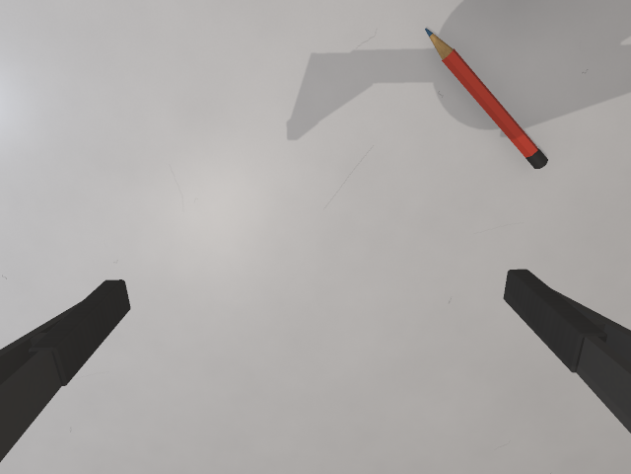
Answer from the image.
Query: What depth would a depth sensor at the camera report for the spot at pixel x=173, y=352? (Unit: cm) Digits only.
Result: 26.8
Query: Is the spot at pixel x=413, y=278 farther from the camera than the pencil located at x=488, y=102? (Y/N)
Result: Y
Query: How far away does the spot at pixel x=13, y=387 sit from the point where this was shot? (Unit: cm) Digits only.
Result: 6.9
